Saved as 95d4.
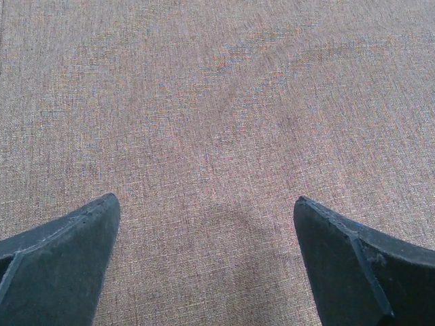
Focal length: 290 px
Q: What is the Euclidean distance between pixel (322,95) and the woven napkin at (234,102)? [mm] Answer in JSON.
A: {"value_mm": 70}
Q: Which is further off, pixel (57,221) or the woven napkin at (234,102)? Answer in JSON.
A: {"value": "woven napkin at (234,102)"}
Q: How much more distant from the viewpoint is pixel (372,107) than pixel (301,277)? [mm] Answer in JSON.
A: {"value_mm": 55}
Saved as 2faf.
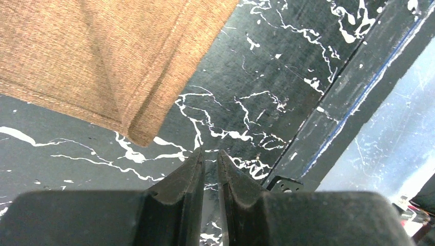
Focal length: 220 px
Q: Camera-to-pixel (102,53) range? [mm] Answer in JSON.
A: {"value_mm": 157}
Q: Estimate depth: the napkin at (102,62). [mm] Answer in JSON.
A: {"value_mm": 169}
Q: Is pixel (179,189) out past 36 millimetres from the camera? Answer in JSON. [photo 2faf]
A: {"value": true}
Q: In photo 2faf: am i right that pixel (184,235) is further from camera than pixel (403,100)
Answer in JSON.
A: {"value": false}
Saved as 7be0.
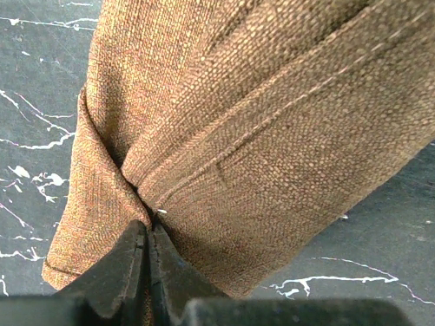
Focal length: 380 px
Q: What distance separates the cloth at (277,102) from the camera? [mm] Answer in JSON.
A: {"value_mm": 95}
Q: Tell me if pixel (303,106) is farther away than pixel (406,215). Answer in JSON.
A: {"value": false}
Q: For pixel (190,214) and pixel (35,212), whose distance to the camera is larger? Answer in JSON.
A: {"value": "pixel (35,212)"}
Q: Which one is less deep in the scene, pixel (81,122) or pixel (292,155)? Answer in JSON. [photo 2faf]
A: {"value": "pixel (81,122)"}
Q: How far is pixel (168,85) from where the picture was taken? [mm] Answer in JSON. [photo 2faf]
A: {"value_mm": 177}
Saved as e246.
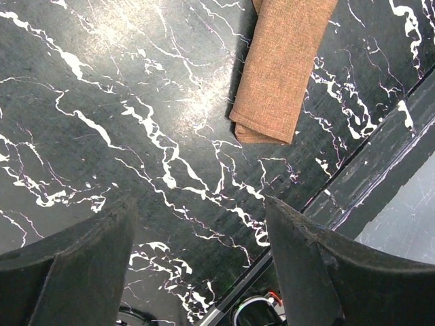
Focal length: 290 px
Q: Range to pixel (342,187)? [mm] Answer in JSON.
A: {"value_mm": 452}
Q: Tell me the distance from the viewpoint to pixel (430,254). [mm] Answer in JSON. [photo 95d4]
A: {"value_mm": 77}
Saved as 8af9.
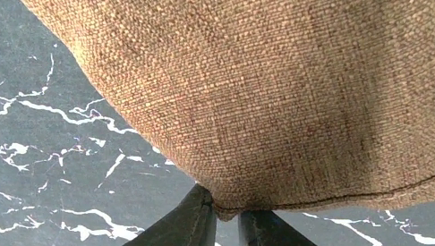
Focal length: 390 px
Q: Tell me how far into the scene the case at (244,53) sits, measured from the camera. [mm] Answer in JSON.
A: {"value_mm": 90}
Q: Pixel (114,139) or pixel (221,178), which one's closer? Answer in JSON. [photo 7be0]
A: {"value": "pixel (221,178)"}
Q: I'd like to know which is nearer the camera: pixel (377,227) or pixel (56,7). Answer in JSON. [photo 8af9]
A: {"value": "pixel (56,7)"}
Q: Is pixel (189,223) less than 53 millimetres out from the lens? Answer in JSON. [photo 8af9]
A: {"value": false}
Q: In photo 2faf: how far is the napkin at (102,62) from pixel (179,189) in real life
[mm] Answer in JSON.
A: {"value_mm": 137}
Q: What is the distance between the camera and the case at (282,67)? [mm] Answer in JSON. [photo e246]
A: {"value_mm": 328}
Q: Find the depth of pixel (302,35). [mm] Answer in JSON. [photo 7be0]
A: {"value_mm": 85}
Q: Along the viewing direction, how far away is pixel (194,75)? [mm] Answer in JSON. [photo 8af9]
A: {"value_mm": 95}
